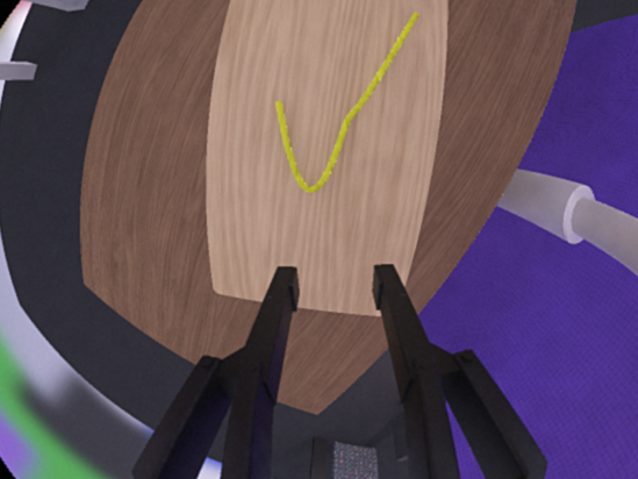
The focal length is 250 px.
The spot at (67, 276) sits 1375 millimeters from the camera.
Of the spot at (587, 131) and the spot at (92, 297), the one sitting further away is the spot at (92, 297).
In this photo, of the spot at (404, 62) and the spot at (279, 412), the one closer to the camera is the spot at (404, 62).
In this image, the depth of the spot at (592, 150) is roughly 279 millimeters.
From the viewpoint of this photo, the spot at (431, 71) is 196 millimeters away.
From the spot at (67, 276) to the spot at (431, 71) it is 2702 millimeters.
